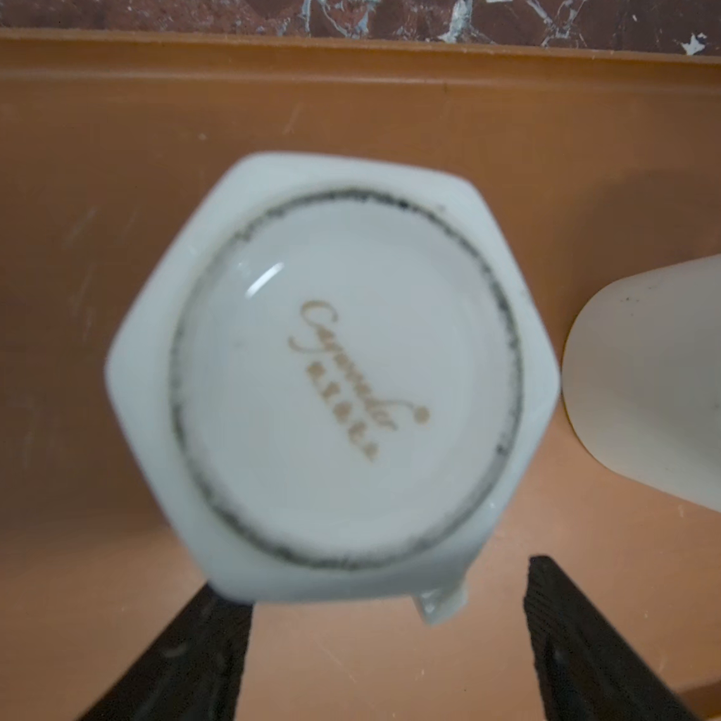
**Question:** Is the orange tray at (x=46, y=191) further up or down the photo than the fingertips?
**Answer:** up

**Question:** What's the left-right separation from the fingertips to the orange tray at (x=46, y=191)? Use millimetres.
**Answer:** left: 118 millimetres

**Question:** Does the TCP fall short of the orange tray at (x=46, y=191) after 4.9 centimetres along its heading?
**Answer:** yep

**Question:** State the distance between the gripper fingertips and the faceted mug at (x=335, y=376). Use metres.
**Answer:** roughly 0.060 metres

